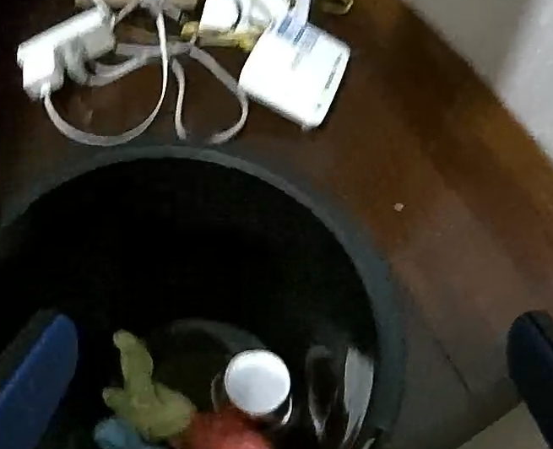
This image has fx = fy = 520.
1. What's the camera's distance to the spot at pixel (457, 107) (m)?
0.617 m
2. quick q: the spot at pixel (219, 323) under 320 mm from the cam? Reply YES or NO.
NO
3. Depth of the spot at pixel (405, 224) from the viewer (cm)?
56.9 cm
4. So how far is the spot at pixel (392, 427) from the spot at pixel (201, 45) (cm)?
58.4 cm
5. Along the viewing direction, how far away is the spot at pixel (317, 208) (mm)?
288 mm
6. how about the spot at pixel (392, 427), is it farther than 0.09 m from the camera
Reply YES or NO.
YES
